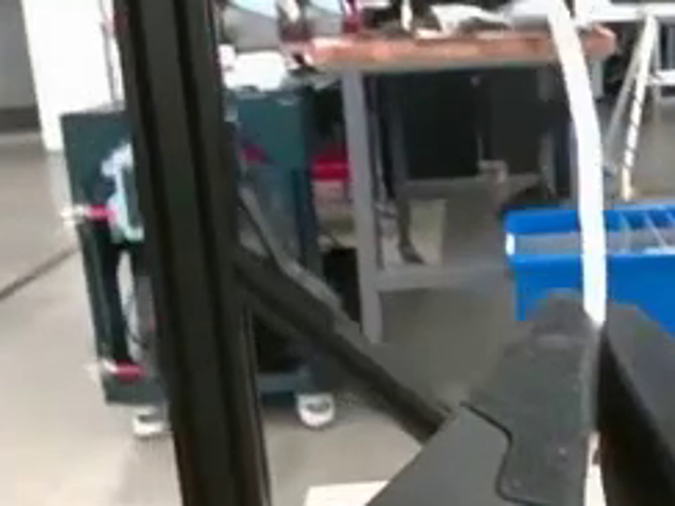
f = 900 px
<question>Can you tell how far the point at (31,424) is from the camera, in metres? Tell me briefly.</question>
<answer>2.68 m.</answer>
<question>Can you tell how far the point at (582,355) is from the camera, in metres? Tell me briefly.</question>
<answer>0.09 m.</answer>
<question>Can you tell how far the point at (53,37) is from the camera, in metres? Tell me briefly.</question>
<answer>5.43 m.</answer>
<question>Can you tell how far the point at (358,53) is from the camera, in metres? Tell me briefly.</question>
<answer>2.19 m.</answer>
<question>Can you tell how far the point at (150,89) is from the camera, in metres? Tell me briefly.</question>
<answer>0.42 m.</answer>
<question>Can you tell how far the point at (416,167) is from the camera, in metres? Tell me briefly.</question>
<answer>3.38 m.</answer>
